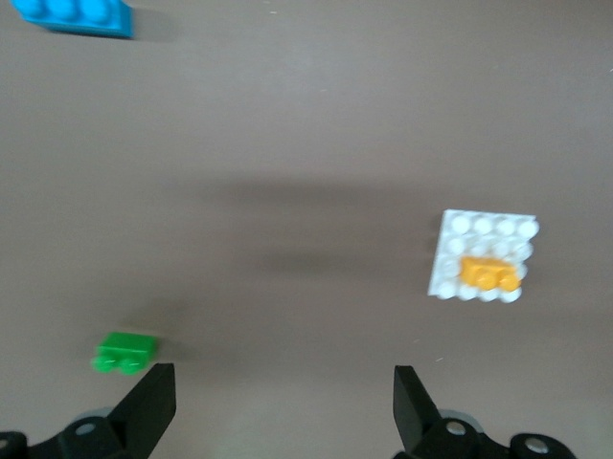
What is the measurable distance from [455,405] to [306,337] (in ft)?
0.971

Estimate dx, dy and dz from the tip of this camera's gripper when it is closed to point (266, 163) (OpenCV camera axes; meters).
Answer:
(-0.045, -0.154, 0.316)

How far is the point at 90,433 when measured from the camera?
0.101 metres

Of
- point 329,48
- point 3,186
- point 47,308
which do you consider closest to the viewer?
point 329,48

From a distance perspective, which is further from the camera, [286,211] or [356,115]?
[286,211]

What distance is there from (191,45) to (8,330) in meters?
0.484

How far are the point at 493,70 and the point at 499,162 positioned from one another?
0.117 m

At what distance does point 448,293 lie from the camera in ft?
1.769

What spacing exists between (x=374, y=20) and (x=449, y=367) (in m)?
0.523

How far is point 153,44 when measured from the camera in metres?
0.429

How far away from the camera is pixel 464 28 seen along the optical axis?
44.0cm

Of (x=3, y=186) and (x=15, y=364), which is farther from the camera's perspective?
(x=15, y=364)

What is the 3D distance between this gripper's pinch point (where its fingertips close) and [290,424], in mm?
529

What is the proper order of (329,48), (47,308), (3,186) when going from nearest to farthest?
(329,48) → (3,186) → (47,308)

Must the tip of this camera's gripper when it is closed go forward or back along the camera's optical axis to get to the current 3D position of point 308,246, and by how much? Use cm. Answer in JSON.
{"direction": "forward", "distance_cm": 35.6}

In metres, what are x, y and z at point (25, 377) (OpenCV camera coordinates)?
(-0.437, 0.221, 0.567)

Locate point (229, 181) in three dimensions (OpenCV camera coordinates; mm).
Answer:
(-105, -69, 485)

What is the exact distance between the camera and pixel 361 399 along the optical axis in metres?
0.614

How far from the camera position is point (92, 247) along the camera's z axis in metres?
0.504

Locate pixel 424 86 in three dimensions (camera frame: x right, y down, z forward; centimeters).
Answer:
(14.3, -18.3, 45.9)

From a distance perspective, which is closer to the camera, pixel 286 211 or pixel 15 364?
pixel 286 211

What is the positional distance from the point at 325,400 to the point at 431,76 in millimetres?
510

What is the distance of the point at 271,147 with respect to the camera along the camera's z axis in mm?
474

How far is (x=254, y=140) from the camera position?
1.541 feet

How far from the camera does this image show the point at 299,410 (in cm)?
61.6

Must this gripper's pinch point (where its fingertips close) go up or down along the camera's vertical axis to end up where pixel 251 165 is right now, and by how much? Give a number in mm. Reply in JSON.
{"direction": "up", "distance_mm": 150}

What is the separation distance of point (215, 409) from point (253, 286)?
9.31 inches
